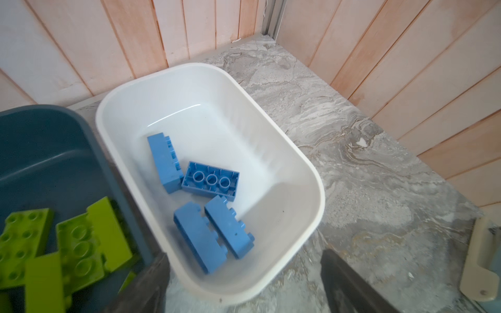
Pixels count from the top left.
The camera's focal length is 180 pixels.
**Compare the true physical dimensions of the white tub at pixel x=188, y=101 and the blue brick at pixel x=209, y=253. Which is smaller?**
The blue brick.

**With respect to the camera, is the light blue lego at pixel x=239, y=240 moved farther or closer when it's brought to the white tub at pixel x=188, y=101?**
Farther.

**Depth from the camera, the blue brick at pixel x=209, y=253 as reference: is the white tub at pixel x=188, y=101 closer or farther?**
Farther.

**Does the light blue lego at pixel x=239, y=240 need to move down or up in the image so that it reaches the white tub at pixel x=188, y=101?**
Up.

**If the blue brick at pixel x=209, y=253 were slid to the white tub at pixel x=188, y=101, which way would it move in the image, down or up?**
Up.

